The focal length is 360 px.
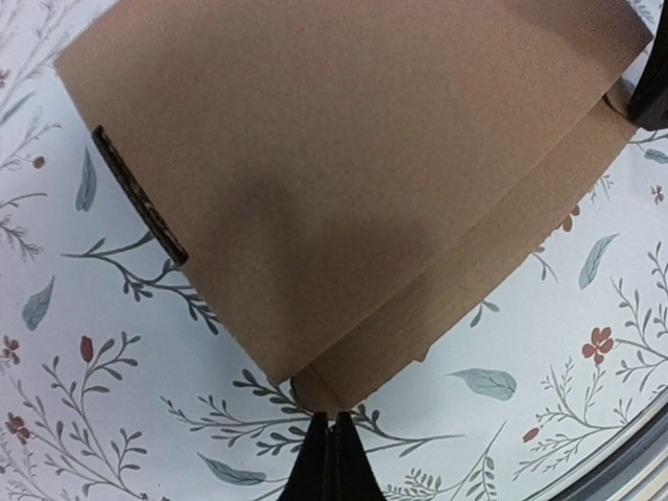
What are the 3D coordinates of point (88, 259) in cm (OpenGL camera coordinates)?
(-9.7, -0.6, -11.9)

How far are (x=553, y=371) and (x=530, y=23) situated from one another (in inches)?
5.16

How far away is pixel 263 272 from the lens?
8.6 centimetres

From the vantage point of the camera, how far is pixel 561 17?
0.285 feet

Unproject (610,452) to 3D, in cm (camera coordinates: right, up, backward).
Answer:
(14.8, -11.0, -12.6)

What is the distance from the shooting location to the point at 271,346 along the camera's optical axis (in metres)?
0.09

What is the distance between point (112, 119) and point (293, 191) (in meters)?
0.06

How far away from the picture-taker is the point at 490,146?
0.09 metres

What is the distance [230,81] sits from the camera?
0.281 feet

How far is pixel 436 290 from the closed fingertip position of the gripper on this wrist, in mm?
57

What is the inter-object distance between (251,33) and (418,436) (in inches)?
5.83

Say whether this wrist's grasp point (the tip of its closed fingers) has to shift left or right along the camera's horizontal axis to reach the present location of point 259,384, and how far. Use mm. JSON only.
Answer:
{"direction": "left", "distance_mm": 26}

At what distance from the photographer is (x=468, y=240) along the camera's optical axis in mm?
117

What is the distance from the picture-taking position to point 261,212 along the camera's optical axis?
86 millimetres

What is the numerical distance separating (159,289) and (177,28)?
89 mm

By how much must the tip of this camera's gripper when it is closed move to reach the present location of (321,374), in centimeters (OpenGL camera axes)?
(-0.3, 0.8, -2.5)

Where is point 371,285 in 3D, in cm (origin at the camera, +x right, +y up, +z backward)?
(1.0, -1.0, -8.6)

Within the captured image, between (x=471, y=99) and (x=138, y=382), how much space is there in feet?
0.50

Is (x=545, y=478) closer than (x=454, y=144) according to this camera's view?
No

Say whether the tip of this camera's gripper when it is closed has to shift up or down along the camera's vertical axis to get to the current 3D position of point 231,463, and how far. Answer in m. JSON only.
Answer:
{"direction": "down", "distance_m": 0.035}

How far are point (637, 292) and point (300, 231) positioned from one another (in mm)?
156

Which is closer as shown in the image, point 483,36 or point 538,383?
point 483,36

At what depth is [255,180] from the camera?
86 millimetres

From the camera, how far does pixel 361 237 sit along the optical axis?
0.282 feet
